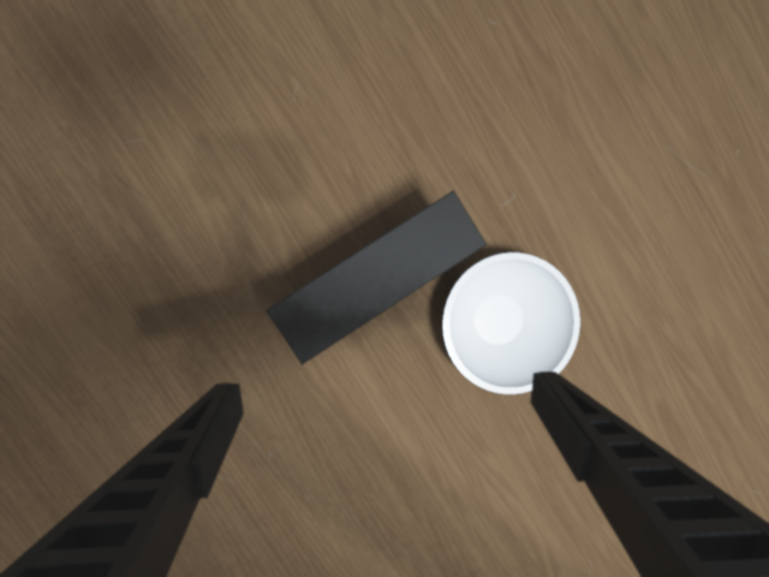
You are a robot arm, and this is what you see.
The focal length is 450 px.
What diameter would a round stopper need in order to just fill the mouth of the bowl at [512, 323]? Roughly 8.3 cm
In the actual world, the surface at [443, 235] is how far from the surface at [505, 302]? Roughly 9.4 cm
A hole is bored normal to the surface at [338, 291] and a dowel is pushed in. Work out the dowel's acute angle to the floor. Roughly 90°
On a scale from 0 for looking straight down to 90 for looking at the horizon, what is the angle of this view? Roughly 6°
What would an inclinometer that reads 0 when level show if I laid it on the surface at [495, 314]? Roughly 0°
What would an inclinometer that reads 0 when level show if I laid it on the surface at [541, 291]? Roughly 43°
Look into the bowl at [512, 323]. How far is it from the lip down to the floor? Roughly 2.5 cm
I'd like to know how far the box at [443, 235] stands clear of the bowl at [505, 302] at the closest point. Roughly 1.1 cm
